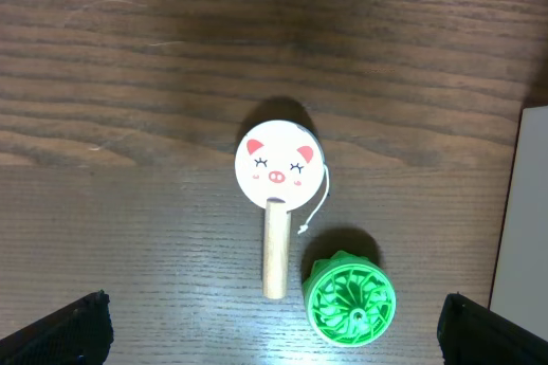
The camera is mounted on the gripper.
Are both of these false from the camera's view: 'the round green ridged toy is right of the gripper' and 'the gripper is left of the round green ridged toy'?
No.
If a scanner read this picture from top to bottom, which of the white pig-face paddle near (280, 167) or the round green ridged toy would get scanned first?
The white pig-face paddle.
